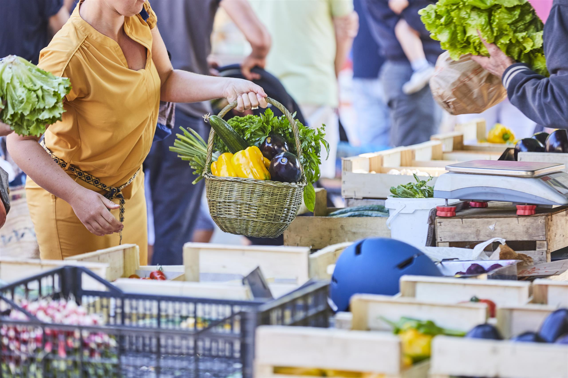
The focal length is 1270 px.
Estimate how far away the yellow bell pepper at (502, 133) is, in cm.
825.8
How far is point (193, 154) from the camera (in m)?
5.07
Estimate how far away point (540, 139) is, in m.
6.10
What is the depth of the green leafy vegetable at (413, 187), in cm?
496.1
